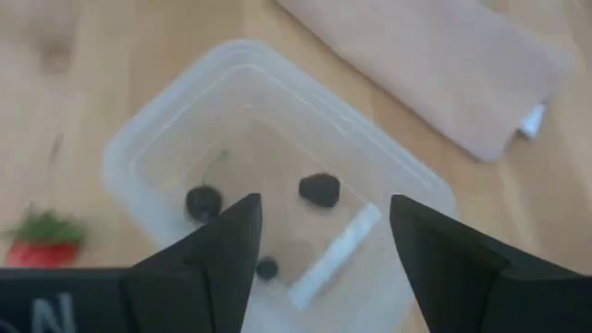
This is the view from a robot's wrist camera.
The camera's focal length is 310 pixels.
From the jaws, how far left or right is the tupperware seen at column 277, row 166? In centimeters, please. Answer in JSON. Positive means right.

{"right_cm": -2.5}

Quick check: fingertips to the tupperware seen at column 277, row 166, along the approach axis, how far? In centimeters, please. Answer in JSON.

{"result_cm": 10.7}

